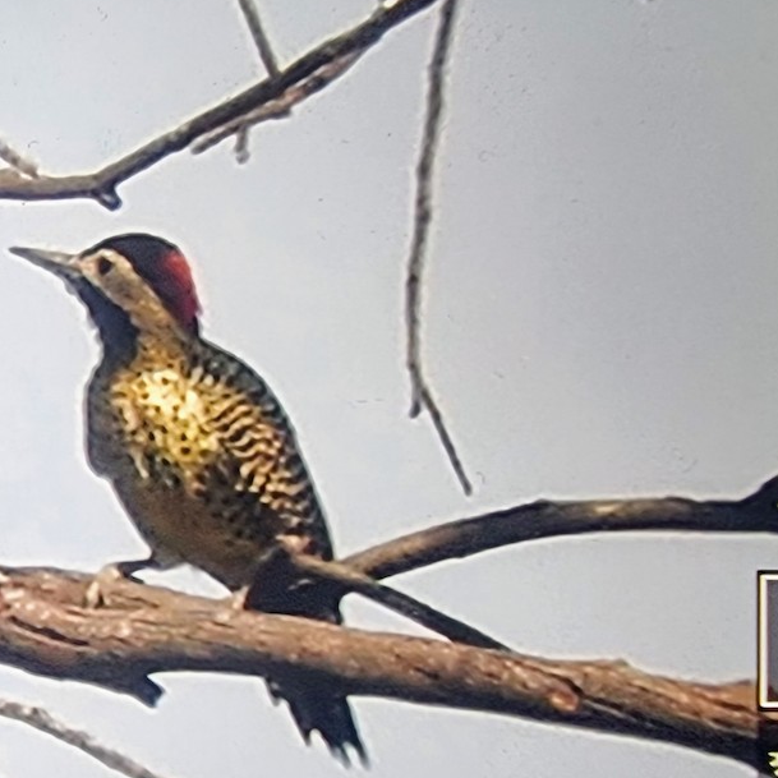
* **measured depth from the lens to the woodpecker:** 91.7 cm
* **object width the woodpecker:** 7.1 cm
